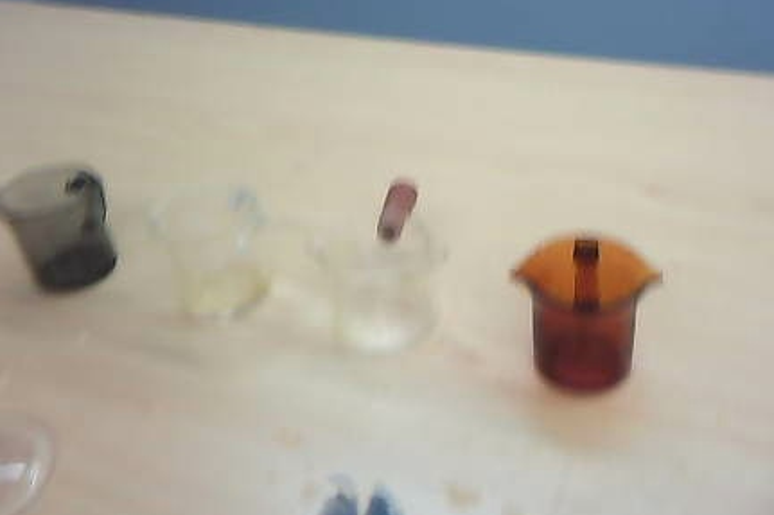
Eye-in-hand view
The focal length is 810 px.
What's the end-to-end length of the smoky grey cup seen at (60,230)? -> about 0.080 metres
How far away from the viewer does the smoky grey cup seen at (60,230) sit? -> about 0.478 metres
